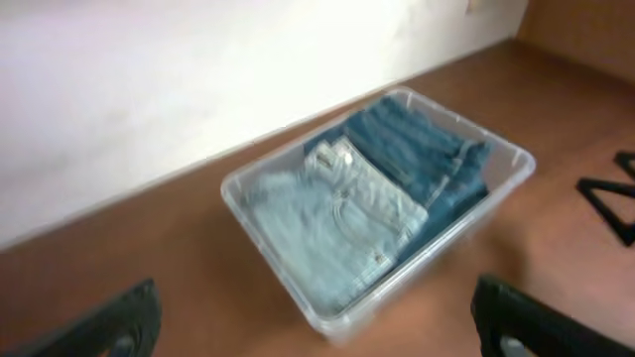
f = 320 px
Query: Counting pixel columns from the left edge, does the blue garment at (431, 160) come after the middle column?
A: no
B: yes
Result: B
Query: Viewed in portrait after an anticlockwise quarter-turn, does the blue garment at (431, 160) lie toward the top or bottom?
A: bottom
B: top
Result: B
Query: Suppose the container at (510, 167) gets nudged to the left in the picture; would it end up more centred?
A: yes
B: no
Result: A
